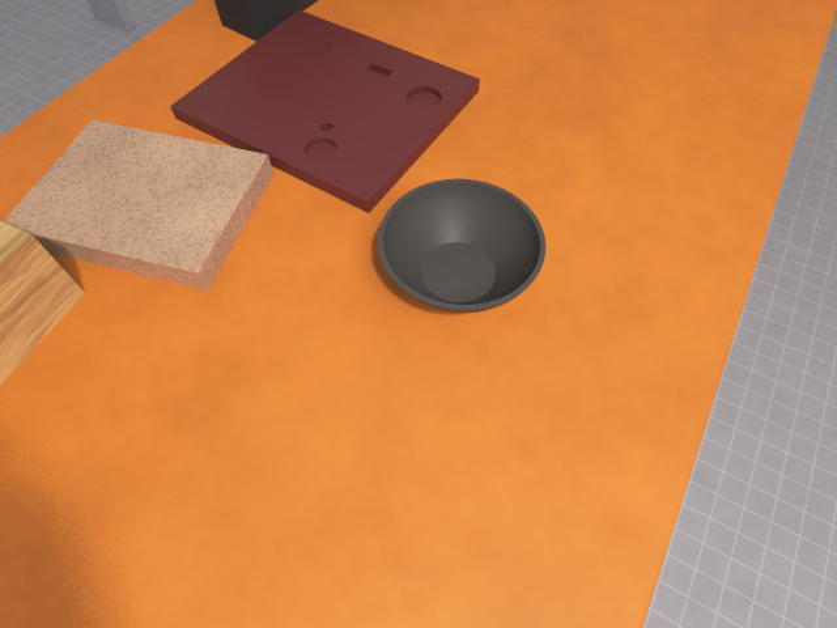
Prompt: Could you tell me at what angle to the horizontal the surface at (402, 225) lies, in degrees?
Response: 58°

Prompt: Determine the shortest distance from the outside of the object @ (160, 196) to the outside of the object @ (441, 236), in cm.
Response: 11 centimeters

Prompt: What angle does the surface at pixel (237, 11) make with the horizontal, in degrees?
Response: 90°

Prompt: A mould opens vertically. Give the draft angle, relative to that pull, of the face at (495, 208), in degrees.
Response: 31°

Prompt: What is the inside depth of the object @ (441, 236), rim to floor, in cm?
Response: 3 centimeters

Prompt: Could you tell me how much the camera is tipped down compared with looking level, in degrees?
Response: 58°

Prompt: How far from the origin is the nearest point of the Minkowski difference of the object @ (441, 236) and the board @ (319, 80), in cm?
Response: 4 centimeters

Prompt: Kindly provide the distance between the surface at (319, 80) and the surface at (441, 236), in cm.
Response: 20 centimeters

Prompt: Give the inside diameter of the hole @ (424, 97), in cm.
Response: 3 centimeters

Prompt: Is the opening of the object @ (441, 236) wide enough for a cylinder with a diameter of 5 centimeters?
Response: yes

